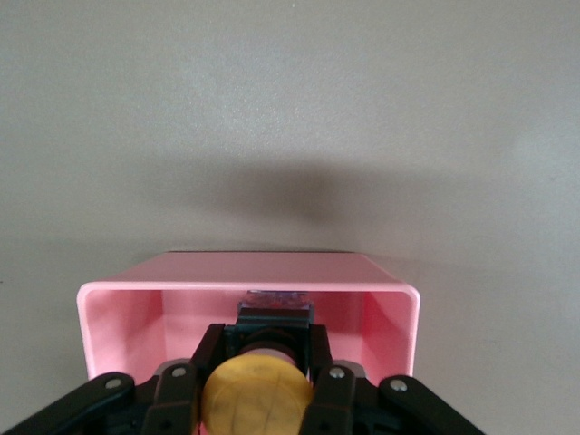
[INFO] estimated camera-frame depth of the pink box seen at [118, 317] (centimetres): 16.7
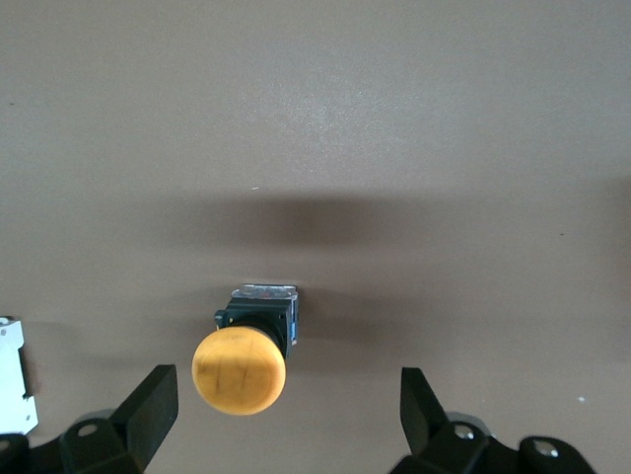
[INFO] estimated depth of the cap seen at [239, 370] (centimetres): 15.0
